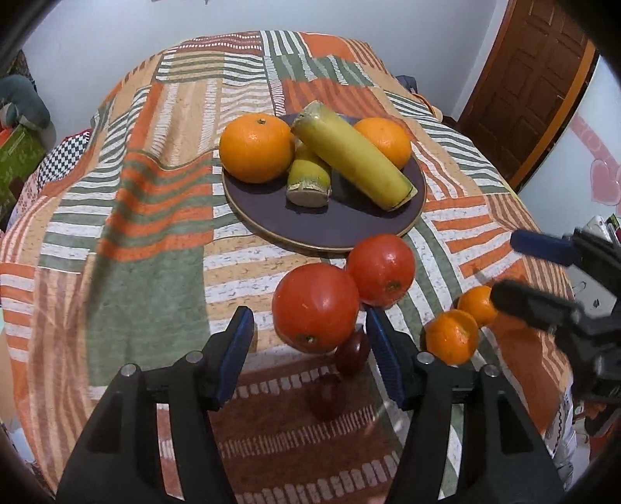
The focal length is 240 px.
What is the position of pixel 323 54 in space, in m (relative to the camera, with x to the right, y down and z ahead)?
(0.025, -0.422, 0.384)

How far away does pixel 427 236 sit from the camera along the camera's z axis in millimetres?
184

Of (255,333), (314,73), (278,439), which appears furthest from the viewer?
(314,73)

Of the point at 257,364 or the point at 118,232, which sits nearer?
the point at 257,364

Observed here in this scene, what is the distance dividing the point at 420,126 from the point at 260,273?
1.068 ft

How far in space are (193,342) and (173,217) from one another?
107 millimetres

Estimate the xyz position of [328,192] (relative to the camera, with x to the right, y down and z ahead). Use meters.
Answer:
(0.013, -0.044, 0.178)

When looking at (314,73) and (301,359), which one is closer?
(301,359)

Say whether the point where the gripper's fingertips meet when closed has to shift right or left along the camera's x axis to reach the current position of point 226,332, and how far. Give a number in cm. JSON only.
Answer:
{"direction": "left", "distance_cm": 3.6}

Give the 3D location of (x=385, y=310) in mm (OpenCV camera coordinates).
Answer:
(50, 40, 151)

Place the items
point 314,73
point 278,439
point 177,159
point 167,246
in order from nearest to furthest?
point 278,439
point 167,246
point 177,159
point 314,73

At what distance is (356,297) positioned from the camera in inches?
4.79

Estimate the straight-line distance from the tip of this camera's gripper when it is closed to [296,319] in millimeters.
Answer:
21

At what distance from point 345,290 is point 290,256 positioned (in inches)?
2.49

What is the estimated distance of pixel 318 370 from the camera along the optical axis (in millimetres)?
127

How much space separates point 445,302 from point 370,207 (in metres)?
0.103

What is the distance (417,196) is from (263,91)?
0.899 ft

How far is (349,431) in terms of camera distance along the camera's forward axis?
10.6 centimetres

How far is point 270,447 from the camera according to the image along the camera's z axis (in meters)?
0.098

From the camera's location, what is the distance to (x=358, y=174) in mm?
171

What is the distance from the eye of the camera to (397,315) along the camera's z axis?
0.149 meters

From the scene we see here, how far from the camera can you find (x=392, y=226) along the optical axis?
0.184 metres

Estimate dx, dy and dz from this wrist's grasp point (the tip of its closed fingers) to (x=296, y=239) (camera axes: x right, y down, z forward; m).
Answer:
(-0.011, -0.043, 0.035)

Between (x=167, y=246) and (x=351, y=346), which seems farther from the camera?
(x=167, y=246)

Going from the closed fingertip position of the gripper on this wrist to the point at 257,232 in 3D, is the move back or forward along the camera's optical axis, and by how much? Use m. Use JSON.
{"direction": "forward", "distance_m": 0.047}

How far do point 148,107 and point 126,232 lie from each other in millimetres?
184

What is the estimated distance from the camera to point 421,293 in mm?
159
